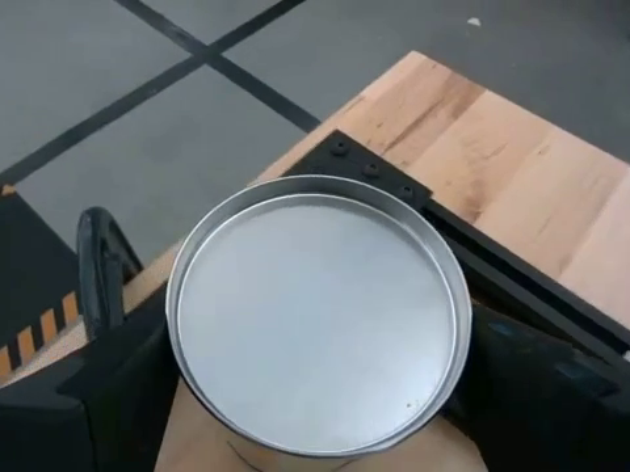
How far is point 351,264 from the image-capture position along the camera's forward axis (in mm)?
101

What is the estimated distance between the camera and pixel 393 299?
9.7 centimetres

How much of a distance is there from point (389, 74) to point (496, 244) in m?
0.142

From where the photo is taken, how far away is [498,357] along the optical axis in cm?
8.4

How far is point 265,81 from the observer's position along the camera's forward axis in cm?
113.0

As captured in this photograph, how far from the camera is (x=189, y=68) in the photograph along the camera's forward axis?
1.146 metres

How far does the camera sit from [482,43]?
1.265m

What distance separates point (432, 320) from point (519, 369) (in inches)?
0.81

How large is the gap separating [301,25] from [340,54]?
17.2cm

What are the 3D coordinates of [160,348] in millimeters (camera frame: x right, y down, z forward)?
(-31, 23, 84)

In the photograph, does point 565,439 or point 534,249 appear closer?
point 565,439

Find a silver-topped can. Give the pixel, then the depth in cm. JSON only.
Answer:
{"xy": [318, 321], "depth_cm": 9.3}

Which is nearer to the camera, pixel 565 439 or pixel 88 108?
pixel 565 439

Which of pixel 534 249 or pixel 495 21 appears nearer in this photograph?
pixel 534 249

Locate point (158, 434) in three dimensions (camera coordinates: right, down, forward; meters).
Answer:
(-0.032, 0.041, 0.084)

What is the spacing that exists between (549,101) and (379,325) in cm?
126.9

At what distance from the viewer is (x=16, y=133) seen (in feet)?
3.282

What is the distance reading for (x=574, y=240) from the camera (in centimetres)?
23.8
